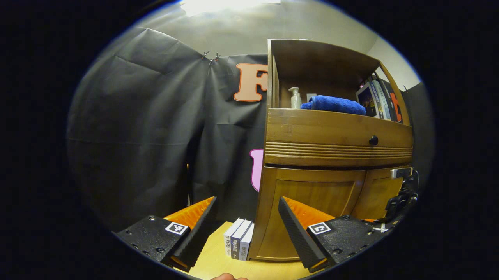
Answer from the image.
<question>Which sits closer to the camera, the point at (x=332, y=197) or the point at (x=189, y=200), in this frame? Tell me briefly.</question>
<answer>Looks like the point at (x=332, y=197).</answer>
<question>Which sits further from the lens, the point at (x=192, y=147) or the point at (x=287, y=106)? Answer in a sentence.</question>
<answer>I'd go with the point at (x=287, y=106).</answer>
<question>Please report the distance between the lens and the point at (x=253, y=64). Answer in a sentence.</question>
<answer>The camera is 74.4 centimeters from the point at (x=253, y=64).</answer>
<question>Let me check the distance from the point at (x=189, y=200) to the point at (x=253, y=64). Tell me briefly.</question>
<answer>roughly 108.6 centimeters</answer>
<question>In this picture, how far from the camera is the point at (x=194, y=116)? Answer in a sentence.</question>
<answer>The depth is 56.5 centimeters.</answer>
